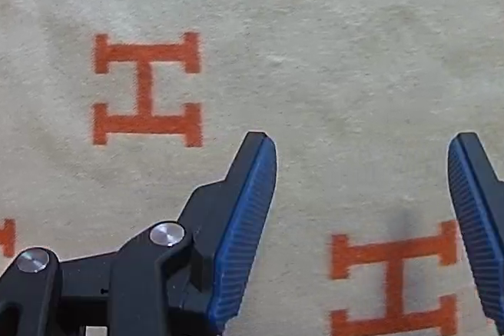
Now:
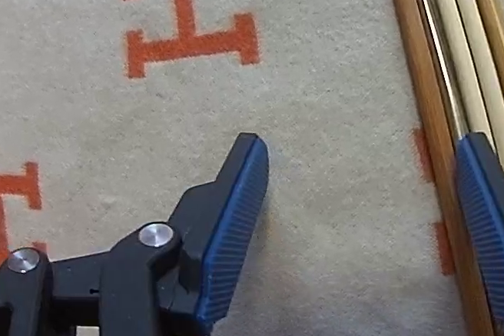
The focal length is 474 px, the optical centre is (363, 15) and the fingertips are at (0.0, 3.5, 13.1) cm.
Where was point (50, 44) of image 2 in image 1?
out of view
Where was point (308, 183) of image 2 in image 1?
[445, 46]
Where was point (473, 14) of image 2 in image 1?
out of view
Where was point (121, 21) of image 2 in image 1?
out of view
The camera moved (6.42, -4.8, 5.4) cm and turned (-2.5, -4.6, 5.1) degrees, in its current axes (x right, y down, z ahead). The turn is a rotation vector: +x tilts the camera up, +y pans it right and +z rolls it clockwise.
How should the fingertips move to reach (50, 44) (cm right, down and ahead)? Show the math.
Same point in image 1: out of view, so can't triangulate
Estimated depth ~ 14.6 cm
Right of the camera ~ -11.5 cm
Down from the camera ~ 1.1 cm
Offset = (right, down, depth) - fingertips = (-11.5, 1.1, 14.6) - (0.0, 3.5, 13.1) = (-11.5, -2.4, 1.5) cm
Between the fingers? no
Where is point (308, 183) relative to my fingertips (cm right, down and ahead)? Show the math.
Same point in image 1: (445, 46)
Lens distortion: small
Without the rotation = (445, 46) rotated by (2.5, 4.6, -5.1) degrees = (486, 16)
Disparity in x = 486 - 308 = 178 px
Pixels from centre = 486 - 363 = 123 px
Depth = (focal length * move right - pixels from centre * move ahead) / disparity = (474 * 6.42 - 123 * 5.4) / 178 = (3043.08 - 664.2) / 178 = 2378.88 / 178 = 13.4 cm
Right of the camera ~ -1.6 cm
Down from the camera ~ 5.0 cm
Offset = (right, down, depth) - fingertips = (-1.6, 5.0, 13.4) - (0.0, 3.5, 13.1) = (-1.6, 1.5, 0.3) cm
Between the fingers? maybe
